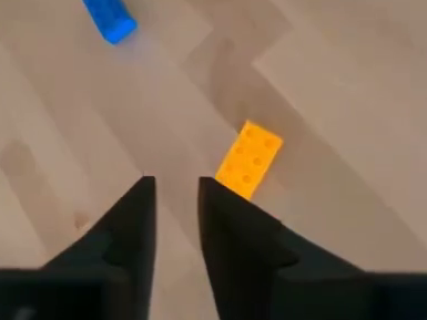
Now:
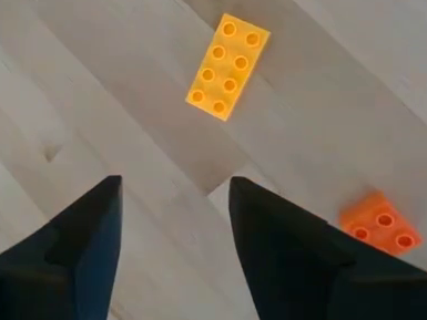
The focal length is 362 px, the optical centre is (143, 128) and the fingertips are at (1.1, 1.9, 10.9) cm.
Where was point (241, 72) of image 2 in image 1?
[257, 169]
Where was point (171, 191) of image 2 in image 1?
[184, 267]
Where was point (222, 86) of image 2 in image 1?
[240, 179]
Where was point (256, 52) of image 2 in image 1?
[271, 154]
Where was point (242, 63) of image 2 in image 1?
[258, 162]
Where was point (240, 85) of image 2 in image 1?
[255, 180]
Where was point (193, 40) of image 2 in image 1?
[219, 139]
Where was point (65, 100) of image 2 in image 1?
[102, 175]
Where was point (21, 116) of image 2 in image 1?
[60, 185]
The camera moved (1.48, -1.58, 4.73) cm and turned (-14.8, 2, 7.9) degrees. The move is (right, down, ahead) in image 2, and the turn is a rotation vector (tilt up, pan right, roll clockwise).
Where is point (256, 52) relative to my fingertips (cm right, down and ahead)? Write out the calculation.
In image 1: (271, 154)
Lens distortion: small
Corrected for the turn = (271, 154) rotated by (14.8, -2, -7.9) degrees = (255, 43)
Parallax in y = 43 - 52 = -9 px, too small to triangulate
Estimated depth ~ 23.1 cm
Right of the camera = (x - centre x) * depth / focal length = (256 - 143) * 23.1 / 362 = 7.2 cm
Down from the camera = (y - centre y) * depth / focal length = (52 - 128) * 23.1 / 362 = -4.8 cm
From the fingertips = (right, down, depth) - fingertips = (7.2, -4.8, 23.1) - (1.1, 1.9, 10.9) = (6.1, -6.7, 12.2) cm
Would the fingertips close on that exact spot? no
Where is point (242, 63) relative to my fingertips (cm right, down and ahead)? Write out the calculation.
In image 1: (258, 162)
Lens distortion: small, but the point shifts too little to triangulate reliably
Estimated depth ~ 23.7 cm
Right of the camera = (x - centre x) * depth / focal length = (242 - 143) * 23.7 / 362 = 6.5 cm
Down from the camera = (y - centre y) * depth / focal length = (63 - 128) * 23.7 / 362 = -4.3 cm
From the fingertips = (right, down, depth) - fingertips = (6.5, -4.3, 23.7) - (1.1, 1.9, 10.9) = (5.4, -6.2, 12.8) cm
Would the fingertips close on that exact spot? no
